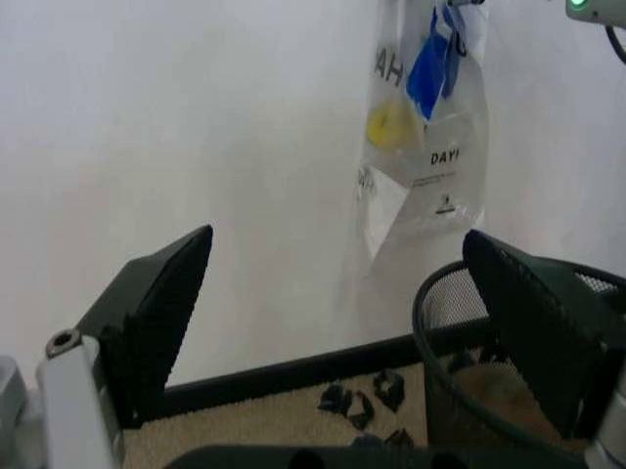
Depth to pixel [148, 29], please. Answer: 17.7 inches
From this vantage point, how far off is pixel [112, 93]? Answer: 18.4 inches
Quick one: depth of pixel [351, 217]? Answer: 21.9 inches
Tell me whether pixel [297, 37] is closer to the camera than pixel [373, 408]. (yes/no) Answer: yes
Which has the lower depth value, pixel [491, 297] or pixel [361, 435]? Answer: pixel [491, 297]
